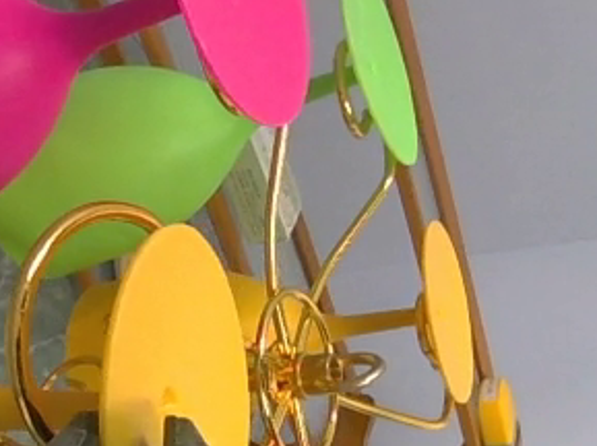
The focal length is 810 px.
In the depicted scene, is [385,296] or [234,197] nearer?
[234,197]

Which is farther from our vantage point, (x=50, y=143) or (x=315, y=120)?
(x=315, y=120)

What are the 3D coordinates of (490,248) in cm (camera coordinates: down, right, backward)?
(3.6, 24.1, -108.9)

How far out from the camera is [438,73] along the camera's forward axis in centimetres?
85.6

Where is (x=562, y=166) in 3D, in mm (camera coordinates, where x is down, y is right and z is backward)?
(-58, 283, -951)

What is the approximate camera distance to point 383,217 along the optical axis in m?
1.065

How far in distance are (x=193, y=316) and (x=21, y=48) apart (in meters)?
0.096

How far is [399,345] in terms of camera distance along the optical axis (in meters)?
1.068

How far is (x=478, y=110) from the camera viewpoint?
2.935ft

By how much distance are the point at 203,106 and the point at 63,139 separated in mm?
56

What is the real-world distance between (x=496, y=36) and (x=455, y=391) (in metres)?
0.556

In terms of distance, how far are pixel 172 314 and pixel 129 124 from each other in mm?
164

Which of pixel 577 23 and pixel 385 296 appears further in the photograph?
pixel 385 296

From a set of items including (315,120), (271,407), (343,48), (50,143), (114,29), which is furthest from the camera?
(315,120)

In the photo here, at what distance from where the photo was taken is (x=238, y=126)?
327 mm

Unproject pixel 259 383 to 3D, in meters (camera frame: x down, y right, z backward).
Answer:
(0.046, -0.011, -0.232)

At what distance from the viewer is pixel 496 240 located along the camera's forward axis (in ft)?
3.515

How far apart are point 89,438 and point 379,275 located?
1034mm

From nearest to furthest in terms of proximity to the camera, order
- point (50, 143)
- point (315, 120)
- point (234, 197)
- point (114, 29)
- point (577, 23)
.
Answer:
1. point (114, 29)
2. point (50, 143)
3. point (234, 197)
4. point (577, 23)
5. point (315, 120)

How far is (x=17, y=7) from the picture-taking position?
0.223m

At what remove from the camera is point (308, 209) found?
1071 millimetres

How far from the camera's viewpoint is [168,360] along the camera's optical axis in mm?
160

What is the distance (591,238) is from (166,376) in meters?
0.966
